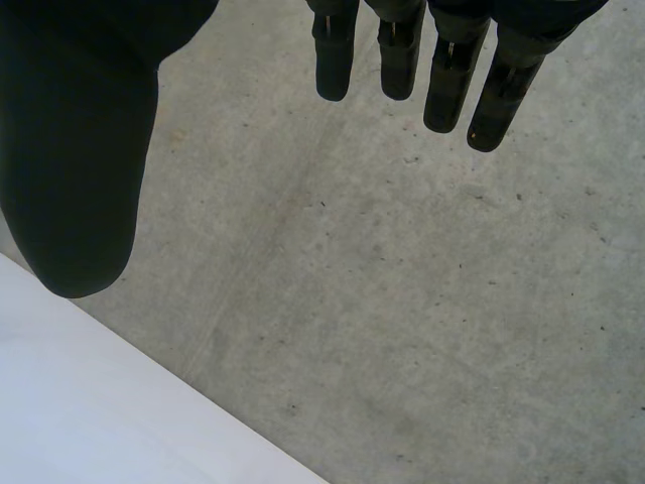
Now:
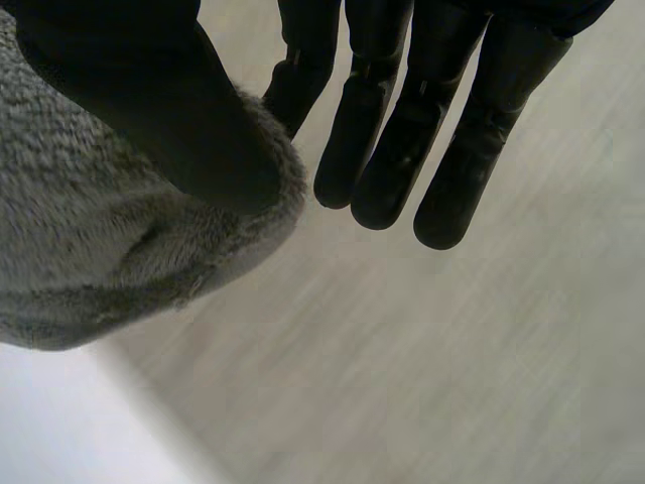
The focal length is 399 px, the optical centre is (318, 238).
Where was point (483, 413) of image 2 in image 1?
[417, 355]
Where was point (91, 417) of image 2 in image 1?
[169, 411]
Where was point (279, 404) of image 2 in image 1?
[286, 374]
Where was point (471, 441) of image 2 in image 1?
[412, 373]
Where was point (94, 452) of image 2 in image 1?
[179, 431]
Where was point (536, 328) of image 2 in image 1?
[444, 294]
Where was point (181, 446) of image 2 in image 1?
[228, 413]
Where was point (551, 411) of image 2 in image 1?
[458, 345]
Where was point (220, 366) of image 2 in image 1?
[241, 357]
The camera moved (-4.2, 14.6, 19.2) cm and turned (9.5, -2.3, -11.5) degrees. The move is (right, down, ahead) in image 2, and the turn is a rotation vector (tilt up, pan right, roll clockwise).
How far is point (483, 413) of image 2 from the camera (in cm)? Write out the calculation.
Same point in image 1: (417, 355)
Lens distortion: small
Corrected for the turn = (417, 355) rotated by (-9.5, 2.3, 11.5) degrees = (407, 454)
Disparity in x = 407 − 483 = -76 px
Pixels from centre = 407 − 318 = 89 px
Depth = (focal length × move right − pixels from centre × move ahead) / disparity = (399 × (-4.2) − 89 × 19.2) / (-76) = (-1675.8 − 1708.8) / (-76) = -3384.6 / (-76) = 44.5 cm
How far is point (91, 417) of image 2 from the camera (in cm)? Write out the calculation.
Same point in image 1: (169, 411)
Lens distortion: small
Corrected for the turn = (169, 411) rotated by (-9.5, 2.3, 11.5) degrees = (135, 457)
Disparity in x = 135 − 91 = 44 px
Pixels from centre = 135 − 318 = -183 px
Depth = (focal length × move right − pixels from centre × move ahead) / disparity = (399 × (-4.2) − (-183) × 19.2) / 44 = (-1675.8 − (-3513.6)) / 44 = 1837.8 / 44 = 41.8 cm
